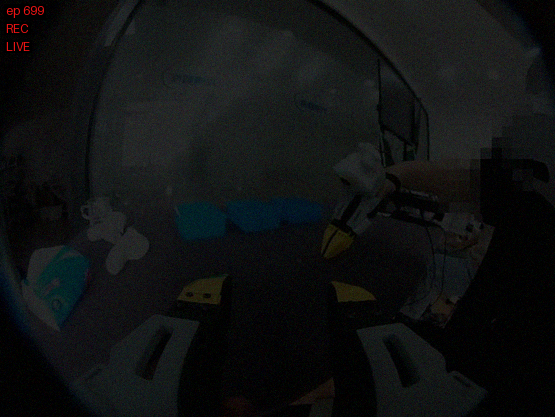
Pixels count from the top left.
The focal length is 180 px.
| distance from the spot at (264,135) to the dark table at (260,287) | 68 centimeters. |
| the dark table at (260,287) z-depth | 27 centimeters. |
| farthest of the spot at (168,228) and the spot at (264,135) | The spot at (264,135). |
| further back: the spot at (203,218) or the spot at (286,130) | The spot at (286,130). |
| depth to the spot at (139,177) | 54 centimeters. |
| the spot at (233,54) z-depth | 61 centimeters. |
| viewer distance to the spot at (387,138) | 94 centimeters. |
